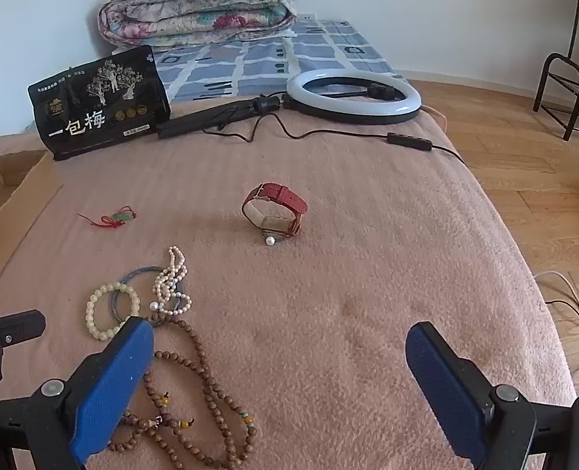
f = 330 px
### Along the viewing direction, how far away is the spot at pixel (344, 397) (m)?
approx. 0.220 meters

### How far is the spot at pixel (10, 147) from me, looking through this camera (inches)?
approx. 21.0 inches

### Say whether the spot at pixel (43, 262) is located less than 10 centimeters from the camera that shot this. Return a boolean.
false

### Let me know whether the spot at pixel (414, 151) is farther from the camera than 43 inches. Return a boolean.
false

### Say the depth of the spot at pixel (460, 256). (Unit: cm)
approx. 30.7 centimeters

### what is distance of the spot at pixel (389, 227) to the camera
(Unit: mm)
approx. 339 millimeters

